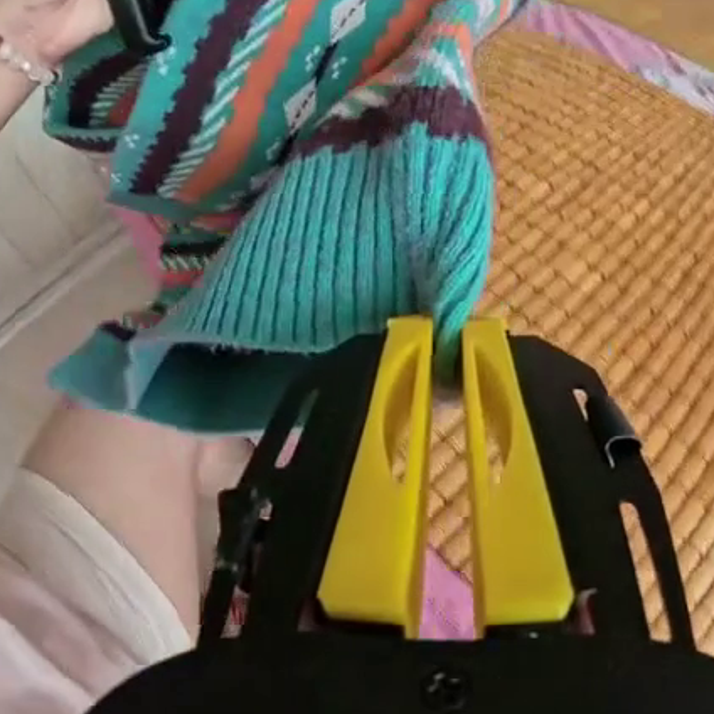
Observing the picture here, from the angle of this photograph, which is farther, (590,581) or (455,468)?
(455,468)

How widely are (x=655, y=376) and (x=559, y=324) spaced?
0.124 meters

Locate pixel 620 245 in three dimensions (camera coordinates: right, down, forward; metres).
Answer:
(0.338, -0.143, 0.535)

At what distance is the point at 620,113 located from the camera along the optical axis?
2.169ft

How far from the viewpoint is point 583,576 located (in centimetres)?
5.9

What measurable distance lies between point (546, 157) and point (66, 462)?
72.1 centimetres

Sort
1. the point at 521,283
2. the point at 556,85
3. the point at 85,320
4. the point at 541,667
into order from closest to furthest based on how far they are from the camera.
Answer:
the point at 541,667, the point at 521,283, the point at 556,85, the point at 85,320

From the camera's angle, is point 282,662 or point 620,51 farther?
point 620,51

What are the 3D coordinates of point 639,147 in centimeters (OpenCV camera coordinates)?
(44.1, -33.4, 61.4)

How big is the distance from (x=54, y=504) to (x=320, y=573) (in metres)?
0.436

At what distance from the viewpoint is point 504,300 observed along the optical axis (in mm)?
524

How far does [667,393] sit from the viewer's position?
43.5 centimetres

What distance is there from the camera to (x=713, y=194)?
54.7 cm

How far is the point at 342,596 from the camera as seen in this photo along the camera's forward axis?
2.50 inches

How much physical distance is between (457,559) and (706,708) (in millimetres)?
394

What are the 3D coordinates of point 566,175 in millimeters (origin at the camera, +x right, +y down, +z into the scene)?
(299, -263, 606)

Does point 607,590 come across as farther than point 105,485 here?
No

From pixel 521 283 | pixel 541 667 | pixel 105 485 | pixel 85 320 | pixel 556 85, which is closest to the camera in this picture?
pixel 541 667

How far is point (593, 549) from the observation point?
61 mm

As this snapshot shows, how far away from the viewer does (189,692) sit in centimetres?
5.0

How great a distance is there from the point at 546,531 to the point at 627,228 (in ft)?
2.017

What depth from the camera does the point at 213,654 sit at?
5.4 cm

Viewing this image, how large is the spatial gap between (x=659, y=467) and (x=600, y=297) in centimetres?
21.5
